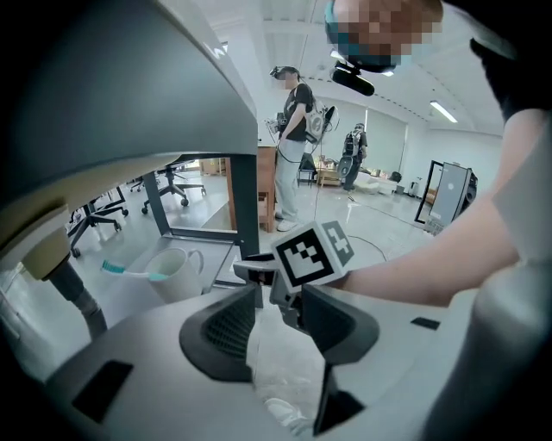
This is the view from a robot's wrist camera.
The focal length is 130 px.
The surface at <311, 215> appears at a camera distance of 1.58 meters.
In the real scene, the surface at <360, 118> and the surface at <269, 108> are separated by 2.52 meters, point to point.
As for the surface at <254, 271> and the surface at <268, 101>, the farther away is the surface at <268, 101>.
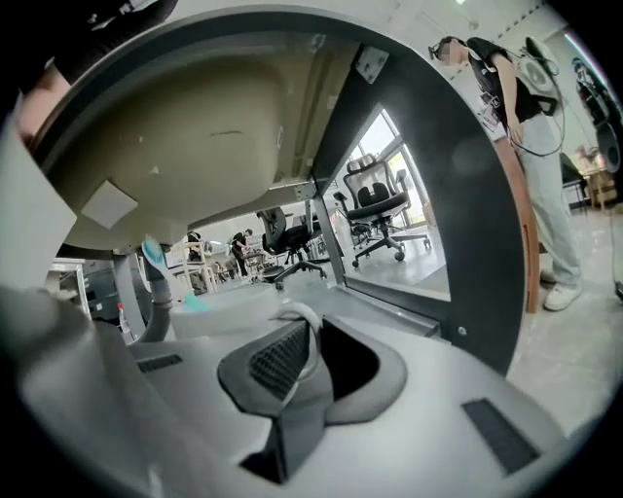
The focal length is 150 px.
The surface at <288, 231> appears at a camera distance of 1.09 meters.
In the real scene, the surface at <429, 163> and the surface at <379, 142> are separated by 5.23 meters, point to point.
As for the surface at <373, 130> and the surface at <397, 144>, the farther away is the surface at <373, 130>.
